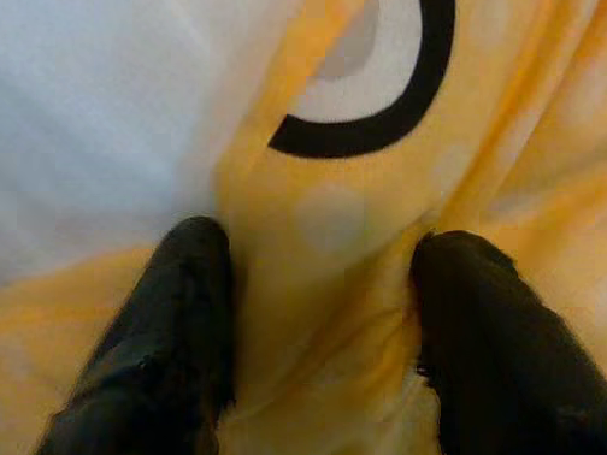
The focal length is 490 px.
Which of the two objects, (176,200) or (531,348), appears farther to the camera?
(176,200)

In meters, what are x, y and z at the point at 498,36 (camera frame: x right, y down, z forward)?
(0.034, -0.033, 0.084)

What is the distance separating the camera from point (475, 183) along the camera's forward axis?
0.308ft

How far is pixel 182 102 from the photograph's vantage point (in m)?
0.09

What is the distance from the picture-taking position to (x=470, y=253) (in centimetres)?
8.1

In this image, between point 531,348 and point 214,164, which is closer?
point 531,348

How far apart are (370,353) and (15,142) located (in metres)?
0.08

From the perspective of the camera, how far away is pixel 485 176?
9.4cm

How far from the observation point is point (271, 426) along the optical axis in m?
0.10

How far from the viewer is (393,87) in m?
0.08

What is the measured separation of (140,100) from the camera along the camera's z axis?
0.09 meters

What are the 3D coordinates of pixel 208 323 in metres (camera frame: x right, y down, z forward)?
(-0.014, 0.014, 0.073)

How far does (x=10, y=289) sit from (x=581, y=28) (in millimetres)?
130

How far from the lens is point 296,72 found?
8.3cm

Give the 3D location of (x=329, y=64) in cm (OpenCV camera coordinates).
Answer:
(0.5, -2.8, 8.3)

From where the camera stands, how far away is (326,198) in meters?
0.09

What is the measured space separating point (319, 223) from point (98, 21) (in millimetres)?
52

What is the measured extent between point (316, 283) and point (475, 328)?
1.12 inches
